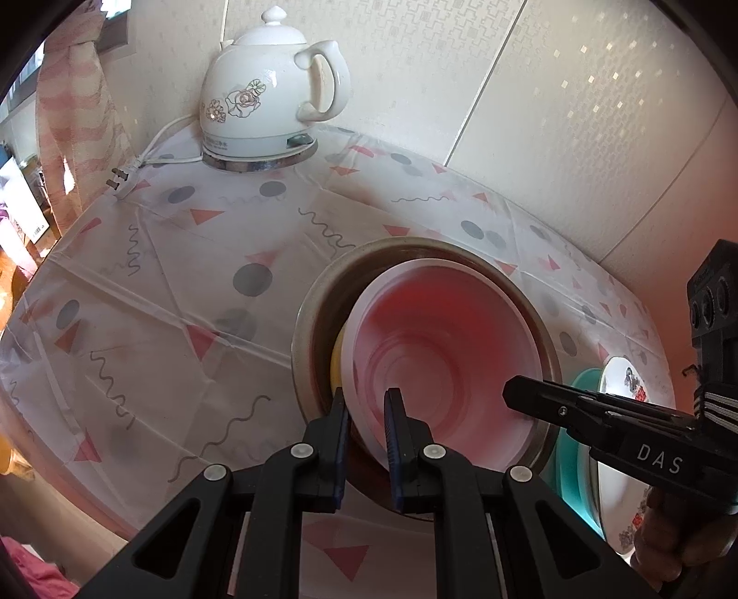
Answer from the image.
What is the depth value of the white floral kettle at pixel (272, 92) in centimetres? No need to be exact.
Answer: About 20 cm
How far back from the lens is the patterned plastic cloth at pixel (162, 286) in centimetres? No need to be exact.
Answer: About 18 cm
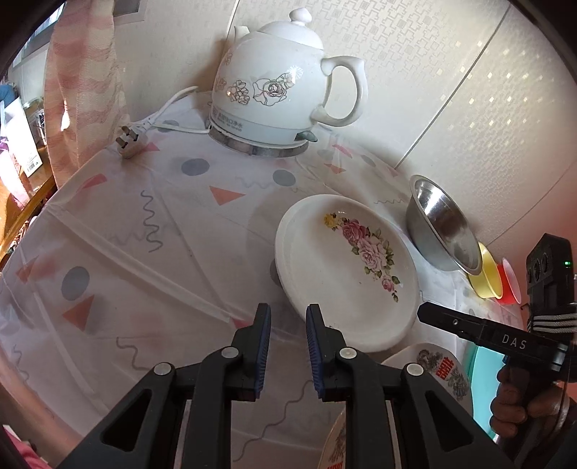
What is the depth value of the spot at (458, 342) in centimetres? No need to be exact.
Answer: About 22 cm
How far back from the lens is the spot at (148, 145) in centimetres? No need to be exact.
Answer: About 21 cm
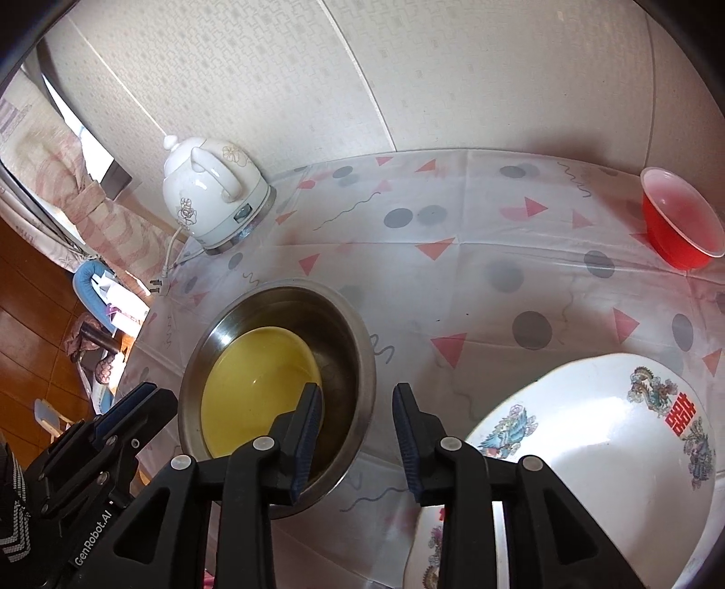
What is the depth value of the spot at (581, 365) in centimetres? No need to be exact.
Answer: About 11 cm
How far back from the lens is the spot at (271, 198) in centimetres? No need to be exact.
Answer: About 40 cm
